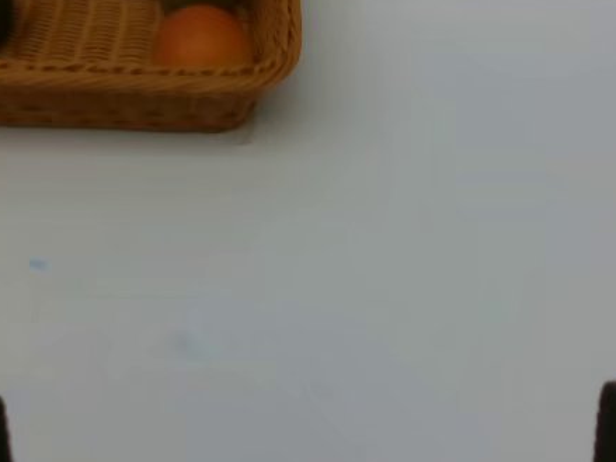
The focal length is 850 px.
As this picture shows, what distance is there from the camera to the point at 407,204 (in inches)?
20.99

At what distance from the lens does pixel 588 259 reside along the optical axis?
51.2cm

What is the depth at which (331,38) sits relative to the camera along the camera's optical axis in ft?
2.127

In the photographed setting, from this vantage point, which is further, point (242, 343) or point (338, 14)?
point (338, 14)

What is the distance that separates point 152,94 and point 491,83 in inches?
9.97

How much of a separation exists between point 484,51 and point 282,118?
0.175 meters

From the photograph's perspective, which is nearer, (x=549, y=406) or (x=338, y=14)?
(x=549, y=406)

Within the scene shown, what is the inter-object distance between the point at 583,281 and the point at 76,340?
28.5 cm

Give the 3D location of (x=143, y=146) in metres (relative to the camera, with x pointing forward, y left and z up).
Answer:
(0.552, 0.107, 0.055)

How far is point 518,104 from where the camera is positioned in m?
0.608

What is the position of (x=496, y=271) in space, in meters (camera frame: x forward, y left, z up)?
(0.500, -0.109, -0.023)

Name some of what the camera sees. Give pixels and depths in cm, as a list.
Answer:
- orange-tan basket (68,100): 52.7 cm

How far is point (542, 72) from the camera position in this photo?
0.636 metres

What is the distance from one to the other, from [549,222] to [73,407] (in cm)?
30.0

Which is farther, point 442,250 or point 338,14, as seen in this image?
point 338,14

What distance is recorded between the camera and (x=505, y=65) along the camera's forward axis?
0.639 meters

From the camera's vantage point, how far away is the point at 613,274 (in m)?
0.505

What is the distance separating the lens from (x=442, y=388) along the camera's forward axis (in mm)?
443
